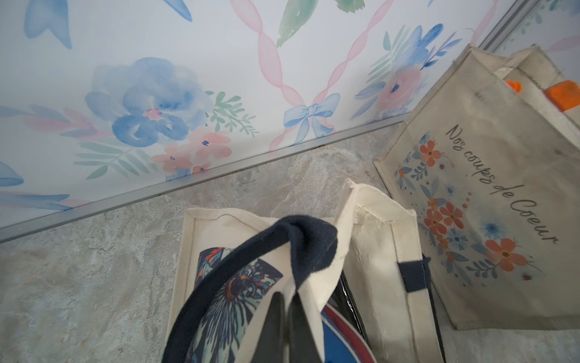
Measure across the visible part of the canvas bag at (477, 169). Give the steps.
Real size ≈ 39.0 cm
Edge pixels: (477, 49), (477, 328)
Size in pixels = 328 − 49 = 279 px
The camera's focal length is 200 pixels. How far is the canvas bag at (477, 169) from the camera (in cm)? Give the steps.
Distance from the camera = focal length × real size ÷ size in pixels = 200 × 39.0 ÷ 279 = 28.0 cm
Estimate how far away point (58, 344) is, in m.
0.268
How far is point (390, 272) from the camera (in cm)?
23.1
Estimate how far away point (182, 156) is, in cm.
39.4
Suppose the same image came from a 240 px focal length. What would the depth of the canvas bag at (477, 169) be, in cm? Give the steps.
Distance from the camera = focal length × real size ÷ size in pixels = 240 × 39.0 ÷ 279 = 33.5 cm
